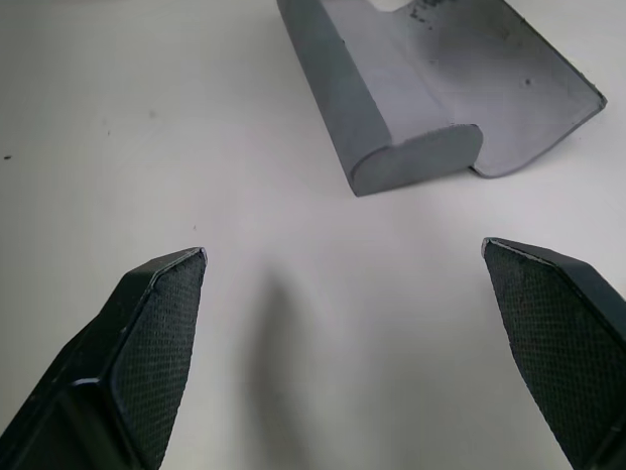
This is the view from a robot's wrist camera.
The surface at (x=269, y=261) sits 14.6 cm from the camera.
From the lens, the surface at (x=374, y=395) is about 12.3 cm away.
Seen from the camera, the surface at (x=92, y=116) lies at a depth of 17.7 cm.
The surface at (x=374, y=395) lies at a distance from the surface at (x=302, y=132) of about 11.9 cm.
